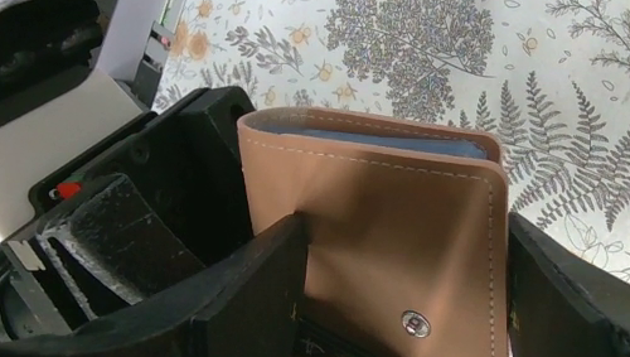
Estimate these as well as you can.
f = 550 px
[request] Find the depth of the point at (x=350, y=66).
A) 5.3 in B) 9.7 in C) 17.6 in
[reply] C
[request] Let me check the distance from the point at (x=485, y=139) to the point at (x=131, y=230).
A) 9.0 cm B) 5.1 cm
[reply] A
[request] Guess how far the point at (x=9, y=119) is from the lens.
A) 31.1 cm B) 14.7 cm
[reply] B
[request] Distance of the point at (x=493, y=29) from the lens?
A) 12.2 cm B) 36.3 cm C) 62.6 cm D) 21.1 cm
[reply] B
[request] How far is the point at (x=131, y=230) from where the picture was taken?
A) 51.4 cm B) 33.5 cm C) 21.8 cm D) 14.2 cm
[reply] D
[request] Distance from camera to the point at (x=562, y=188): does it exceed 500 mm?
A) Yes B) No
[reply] B
